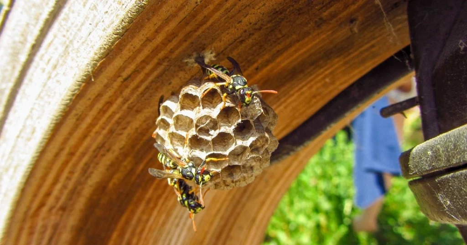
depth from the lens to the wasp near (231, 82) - 0.122 metres
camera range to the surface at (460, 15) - 0.113 metres
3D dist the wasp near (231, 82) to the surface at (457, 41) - 0.049 metres
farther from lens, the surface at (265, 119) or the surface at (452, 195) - the surface at (265, 119)
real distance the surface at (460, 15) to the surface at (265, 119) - 0.048 metres
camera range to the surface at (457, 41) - 0.112 metres
